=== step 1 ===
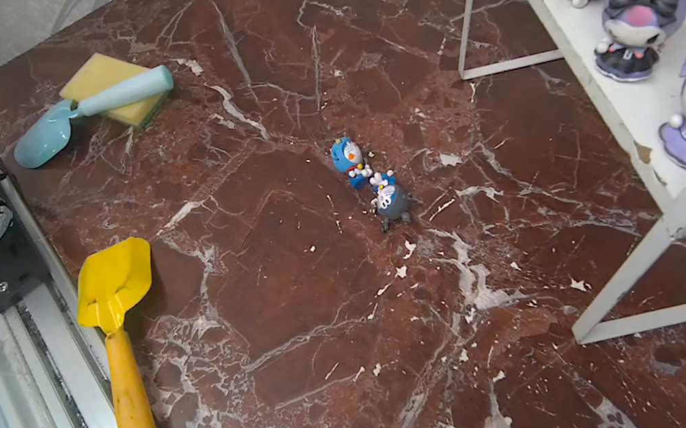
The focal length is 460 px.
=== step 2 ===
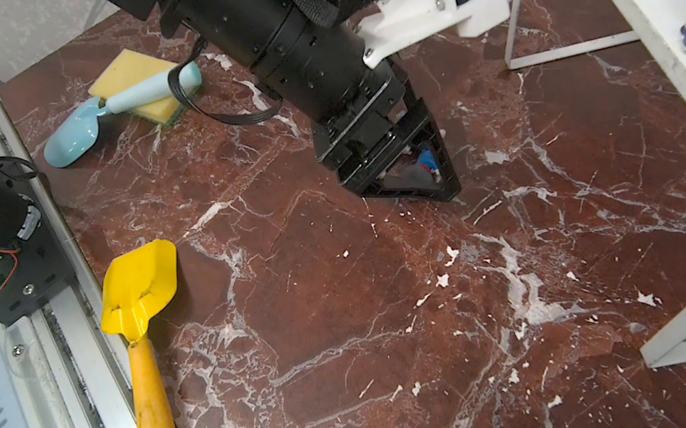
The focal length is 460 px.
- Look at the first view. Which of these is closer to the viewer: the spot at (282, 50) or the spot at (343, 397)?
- The spot at (343, 397)
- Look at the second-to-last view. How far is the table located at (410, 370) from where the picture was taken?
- Around 35.7 centimeters
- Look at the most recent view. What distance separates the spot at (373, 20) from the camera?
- Around 29.0 centimeters
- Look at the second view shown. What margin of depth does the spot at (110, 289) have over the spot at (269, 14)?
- Around 15.0 centimeters
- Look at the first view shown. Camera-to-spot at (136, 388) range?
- Around 35.0 centimeters
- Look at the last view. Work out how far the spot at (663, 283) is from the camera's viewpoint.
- Around 33.6 centimeters
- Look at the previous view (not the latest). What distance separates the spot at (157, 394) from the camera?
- Around 37.0 centimeters
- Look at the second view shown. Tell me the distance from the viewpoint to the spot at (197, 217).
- Around 44.2 centimeters
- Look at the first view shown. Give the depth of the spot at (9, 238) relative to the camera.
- Around 45.6 centimeters
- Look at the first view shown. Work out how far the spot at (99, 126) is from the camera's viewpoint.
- Around 54.2 centimeters
